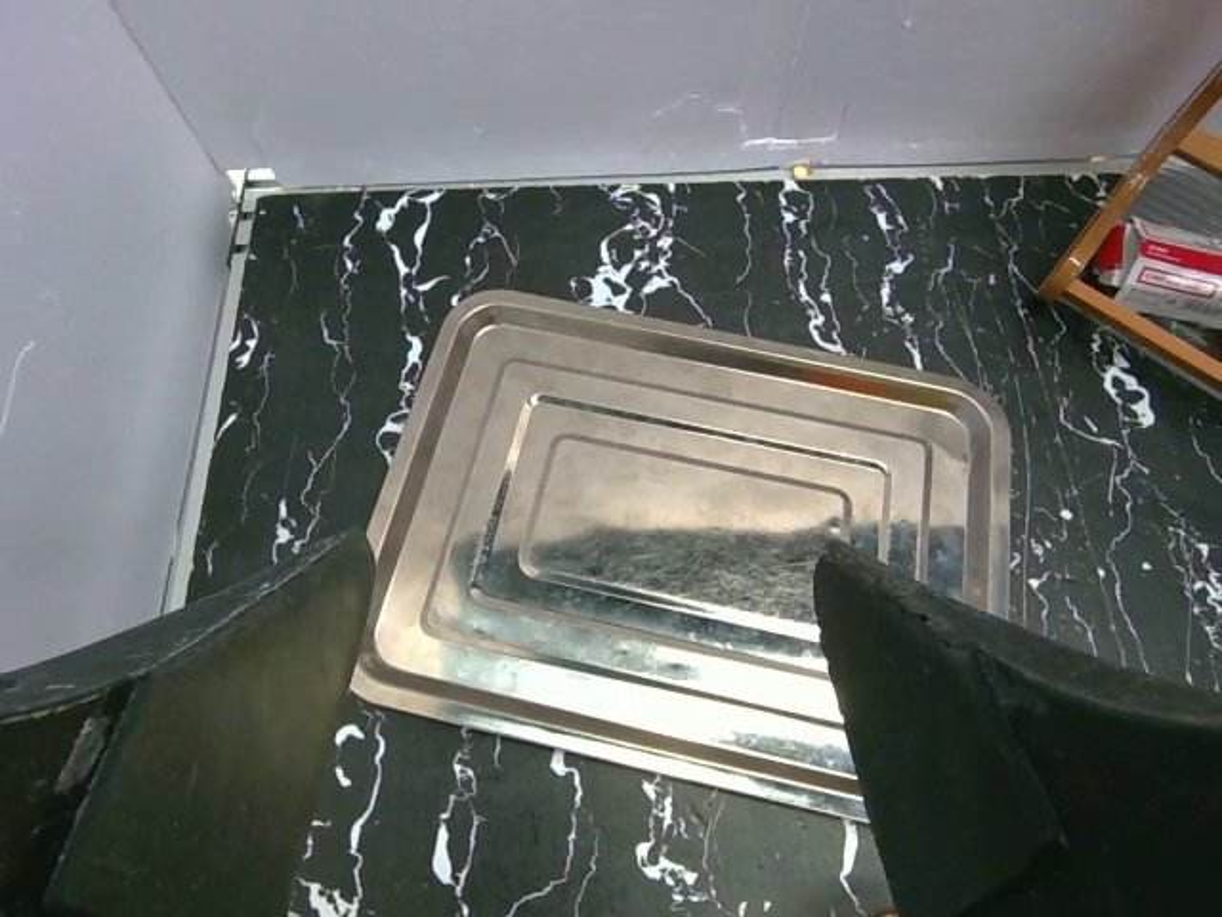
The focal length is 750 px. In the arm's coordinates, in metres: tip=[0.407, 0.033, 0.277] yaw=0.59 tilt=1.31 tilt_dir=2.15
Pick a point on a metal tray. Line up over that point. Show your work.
Metal tray: at (613, 497)
Going straight down, the gripper lands at: (585, 712)
Error right in the picture ≈ 0.015 m
Error up in the picture ≈ 0.118 m
Picture right, in the arm's axes = (cos(yaw), sin(yaw)) = (cos(0.59), sin(0.59)) = (0.831, 0.556)
Picture up, in the arm's axes = (-sin(yaw), cos(yaw)) = (-0.556, 0.831)
Move = error right × picture right + error up × picture up = 0.015 × (0.831, 0.556) + 0.118 × (-0.556, 0.831) = (-0.053, 0.106) m
Target = tip + move = (0.407, 0.033) + (-0.053, 0.106) = (0.354, 0.139) m
Distance to move = √((-0.053)² + 0.106²) = 0.119 m
Lined up already (within 0.02 m)? 0.119 ≥ 0.02, so no
